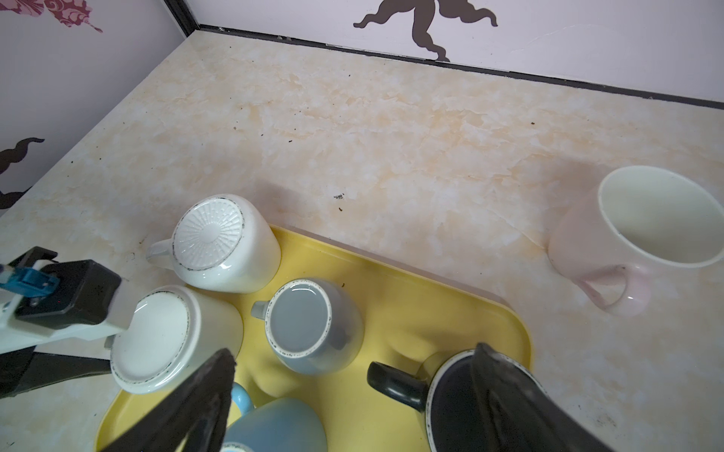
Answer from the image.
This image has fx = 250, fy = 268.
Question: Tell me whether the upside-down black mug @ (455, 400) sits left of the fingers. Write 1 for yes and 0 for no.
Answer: 0

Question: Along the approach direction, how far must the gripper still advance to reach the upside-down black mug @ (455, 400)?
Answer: About 1.3 in.

